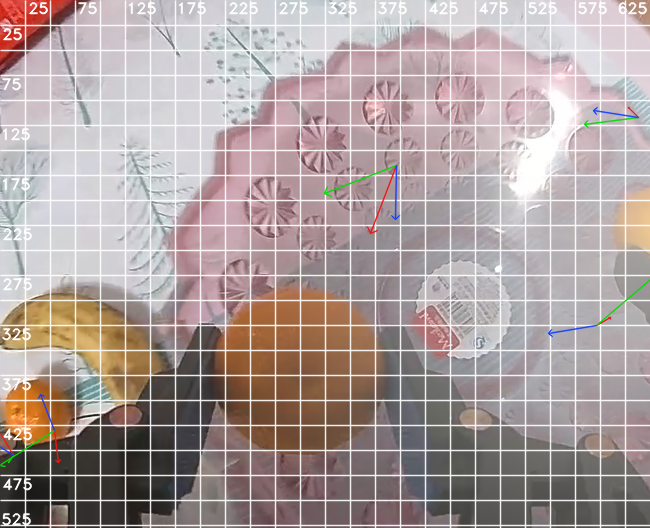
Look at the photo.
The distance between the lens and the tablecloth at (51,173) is 27.3 centimetres.
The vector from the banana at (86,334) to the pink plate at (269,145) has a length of 13.8 centimetres.
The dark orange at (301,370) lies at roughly 9.7 centimetres from the camera.
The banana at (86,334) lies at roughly 20.1 centimetres from the camera.
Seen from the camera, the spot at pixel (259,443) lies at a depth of 10.4 centimetres.
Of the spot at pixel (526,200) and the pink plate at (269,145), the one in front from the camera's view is the pink plate at (269,145).
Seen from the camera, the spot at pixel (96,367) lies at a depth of 20.0 centimetres.
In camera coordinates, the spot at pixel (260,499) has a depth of 14.1 centimetres.
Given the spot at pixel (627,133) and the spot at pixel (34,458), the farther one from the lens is the spot at pixel (627,133).
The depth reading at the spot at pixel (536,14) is 30.4 centimetres.
